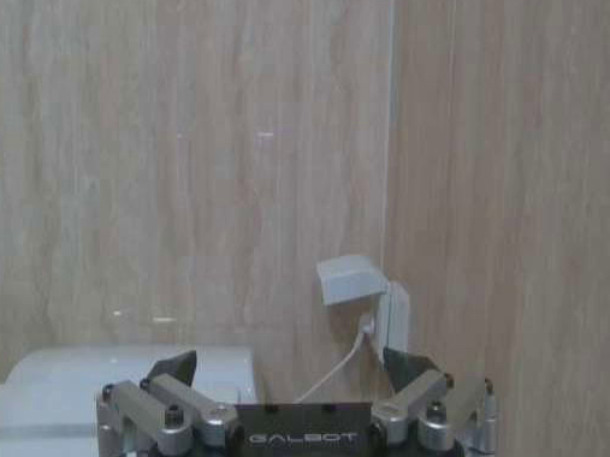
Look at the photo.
Measured from the camera, the spot at (487, 141) is 0.461 meters away.
The estimated depth of the spot at (211, 310) from the camera is 0.771 meters.
As the crow flies, the spot at (588, 238) to the spot at (474, 89) is 0.213 meters.
The spot at (296, 441) has a depth from the camera of 0.128 meters.
The estimated depth of the spot at (199, 168) from the camera is 0.741 meters.
The estimated depth of the spot at (588, 238) from the camera is 0.324 meters.
Of the spot at (474, 89) and the spot at (400, 238), the one nearer the lens is the spot at (474, 89).
